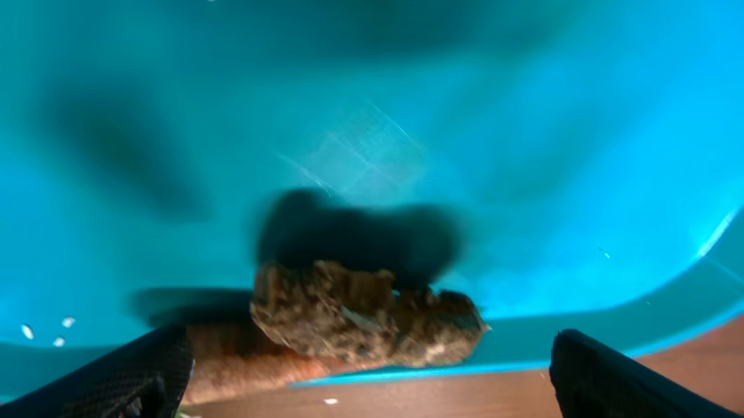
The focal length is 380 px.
1. In the gripper frame, how far must I translate up or down so I'm aligned with the teal tray at (524,138)? Answer in a sentence.
You need 4.5 cm up.
2. How far must I translate sideways so my jaws align with the teal tray at (524,138)? Tell me briefly.
Looks like 4.2 cm to the right.
